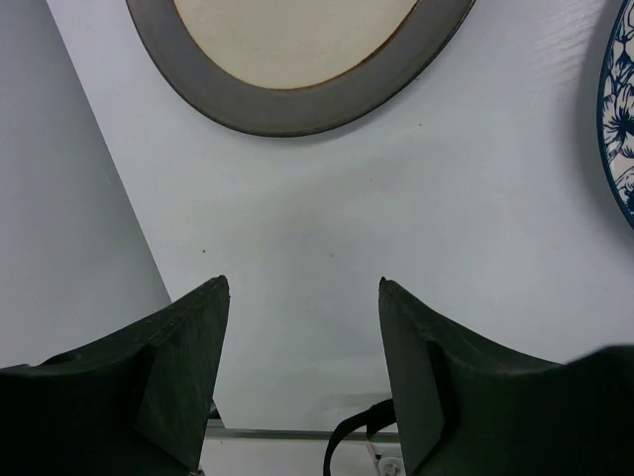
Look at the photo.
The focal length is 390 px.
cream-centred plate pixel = [298, 114]
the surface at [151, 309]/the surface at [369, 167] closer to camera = The surface at [369, 167]
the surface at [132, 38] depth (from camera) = 28.4 centimetres
